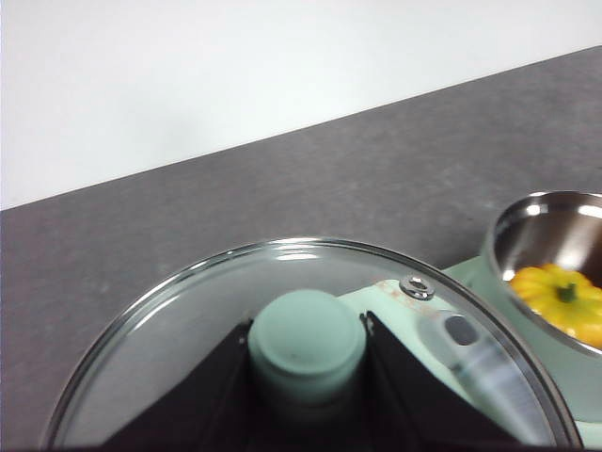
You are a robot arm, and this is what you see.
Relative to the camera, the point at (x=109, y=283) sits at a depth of 481 mm.
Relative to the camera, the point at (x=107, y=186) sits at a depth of 605 mm.
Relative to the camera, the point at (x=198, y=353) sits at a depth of 155 mm.
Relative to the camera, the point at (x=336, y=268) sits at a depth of 180 mm.
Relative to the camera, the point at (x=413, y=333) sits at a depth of 159 mm.
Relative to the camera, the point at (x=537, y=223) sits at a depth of 342 mm.
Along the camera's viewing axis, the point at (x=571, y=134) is 659 mm out.
